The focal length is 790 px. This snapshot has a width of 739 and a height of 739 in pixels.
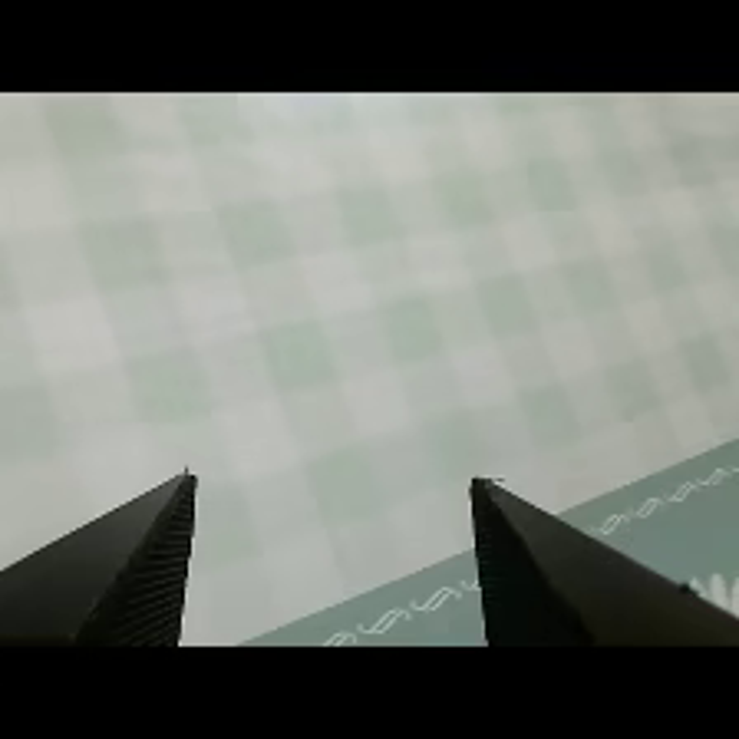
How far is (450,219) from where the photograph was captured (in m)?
0.519

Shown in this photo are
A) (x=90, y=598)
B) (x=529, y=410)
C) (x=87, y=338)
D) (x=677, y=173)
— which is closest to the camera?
(x=90, y=598)

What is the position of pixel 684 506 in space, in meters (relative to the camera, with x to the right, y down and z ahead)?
(0.226, 0.083, 0.526)

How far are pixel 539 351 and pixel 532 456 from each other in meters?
0.072

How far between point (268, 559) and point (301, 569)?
0.018 meters

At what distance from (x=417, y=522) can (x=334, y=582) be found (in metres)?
0.060

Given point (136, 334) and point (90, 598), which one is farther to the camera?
point (136, 334)

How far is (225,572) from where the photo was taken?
39.2 centimetres

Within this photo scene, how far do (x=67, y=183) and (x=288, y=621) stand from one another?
256 millimetres

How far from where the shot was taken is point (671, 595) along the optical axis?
79 mm

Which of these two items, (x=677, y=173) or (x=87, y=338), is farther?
(x=677, y=173)

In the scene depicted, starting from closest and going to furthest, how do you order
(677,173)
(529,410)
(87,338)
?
(87,338), (529,410), (677,173)

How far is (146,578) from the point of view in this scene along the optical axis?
0.095m

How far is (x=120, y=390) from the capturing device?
1.305ft

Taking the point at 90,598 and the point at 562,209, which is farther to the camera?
the point at 562,209

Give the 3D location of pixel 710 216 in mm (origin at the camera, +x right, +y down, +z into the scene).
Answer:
(291, -132, 628)

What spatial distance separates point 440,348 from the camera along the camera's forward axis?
483 mm

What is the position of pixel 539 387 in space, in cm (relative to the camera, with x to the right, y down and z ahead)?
(12.4, 0.4, 50.5)

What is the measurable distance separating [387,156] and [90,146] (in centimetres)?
18.6

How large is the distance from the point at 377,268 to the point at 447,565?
0.180 meters

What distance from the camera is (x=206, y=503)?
0.398m

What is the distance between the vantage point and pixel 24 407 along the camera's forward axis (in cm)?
37.8

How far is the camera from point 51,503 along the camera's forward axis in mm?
369
